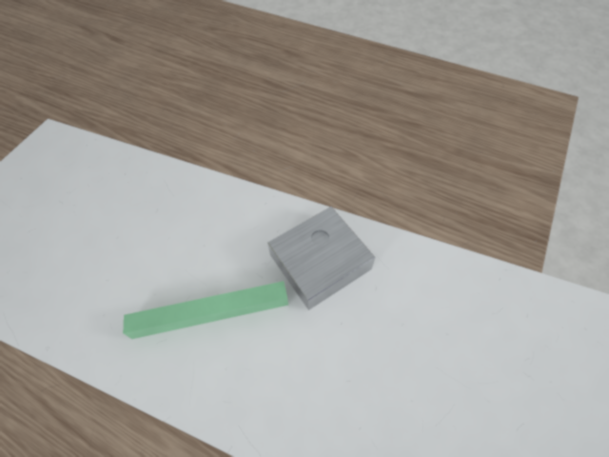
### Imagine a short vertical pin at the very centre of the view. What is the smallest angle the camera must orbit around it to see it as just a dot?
32 deg

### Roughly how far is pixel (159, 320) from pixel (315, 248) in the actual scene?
14.4 cm

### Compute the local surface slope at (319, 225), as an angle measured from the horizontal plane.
1 deg

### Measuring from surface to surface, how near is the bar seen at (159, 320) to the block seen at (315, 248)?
0.6 cm

